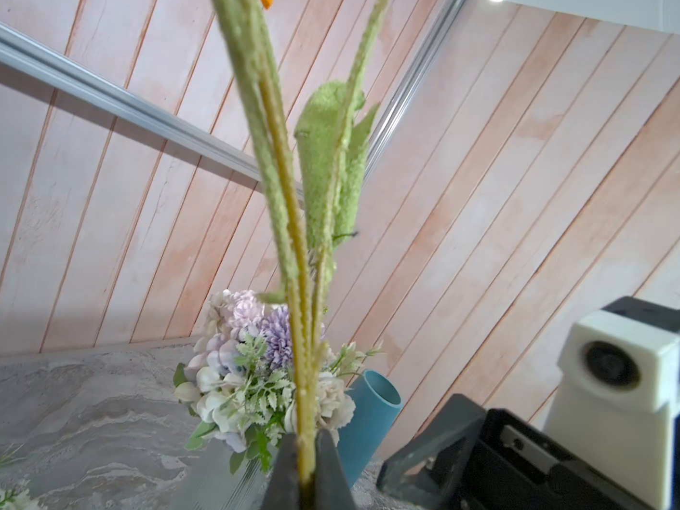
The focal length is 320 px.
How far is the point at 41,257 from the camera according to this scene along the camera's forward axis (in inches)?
16.16

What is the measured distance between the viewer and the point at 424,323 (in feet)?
2.582

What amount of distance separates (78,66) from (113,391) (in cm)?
41.6

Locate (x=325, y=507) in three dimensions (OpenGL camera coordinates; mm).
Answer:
(-3, -48, -65)

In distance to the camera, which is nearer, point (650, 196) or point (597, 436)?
point (597, 436)

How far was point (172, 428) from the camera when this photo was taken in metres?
0.469

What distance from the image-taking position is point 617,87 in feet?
2.234

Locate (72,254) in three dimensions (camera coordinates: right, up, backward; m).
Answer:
(-0.397, 0.001, -0.440)

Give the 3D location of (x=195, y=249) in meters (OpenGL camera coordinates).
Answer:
(-0.289, 0.009, -0.617)

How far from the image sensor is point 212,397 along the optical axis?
228 millimetres

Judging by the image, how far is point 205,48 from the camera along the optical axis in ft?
1.517

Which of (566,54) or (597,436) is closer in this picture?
(597,436)

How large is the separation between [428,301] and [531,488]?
61.6 centimetres

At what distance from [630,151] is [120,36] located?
2.801ft

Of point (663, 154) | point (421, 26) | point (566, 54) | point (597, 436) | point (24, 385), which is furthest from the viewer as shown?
point (421, 26)

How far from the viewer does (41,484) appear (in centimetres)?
31.6

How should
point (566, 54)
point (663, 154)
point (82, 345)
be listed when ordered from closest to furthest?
point (82, 345) → point (663, 154) → point (566, 54)

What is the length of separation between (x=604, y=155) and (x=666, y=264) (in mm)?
209

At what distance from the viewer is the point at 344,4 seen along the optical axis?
2.018 ft

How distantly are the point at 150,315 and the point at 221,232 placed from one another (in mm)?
206

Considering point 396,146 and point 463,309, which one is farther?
point 396,146

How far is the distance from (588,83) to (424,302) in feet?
1.699

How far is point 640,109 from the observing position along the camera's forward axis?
663mm
